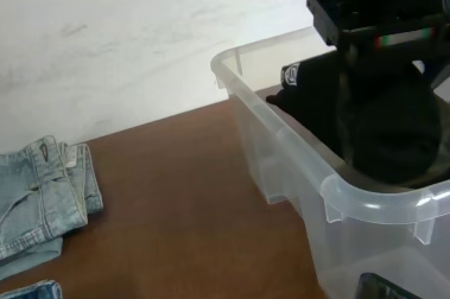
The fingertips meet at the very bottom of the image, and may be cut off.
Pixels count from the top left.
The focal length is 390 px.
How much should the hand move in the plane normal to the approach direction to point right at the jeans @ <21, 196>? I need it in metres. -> 0.181 metres left, 0.175 metres down
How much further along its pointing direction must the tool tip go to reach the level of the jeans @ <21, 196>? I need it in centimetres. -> 33.2 centimetres
